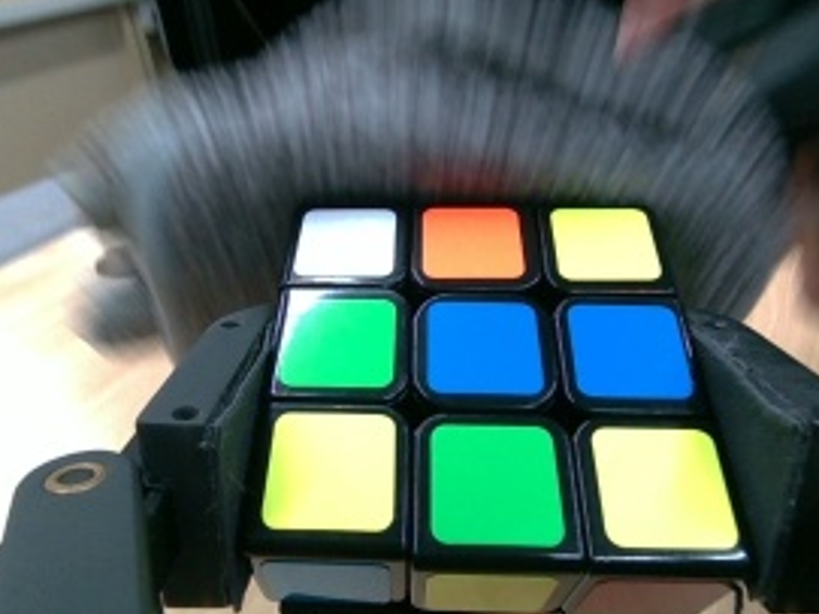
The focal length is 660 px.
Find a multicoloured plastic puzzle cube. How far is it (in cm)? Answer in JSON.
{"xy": [491, 521], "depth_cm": 7.3}
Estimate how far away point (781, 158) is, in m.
0.123
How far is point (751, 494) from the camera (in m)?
0.071
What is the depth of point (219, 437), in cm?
6.8
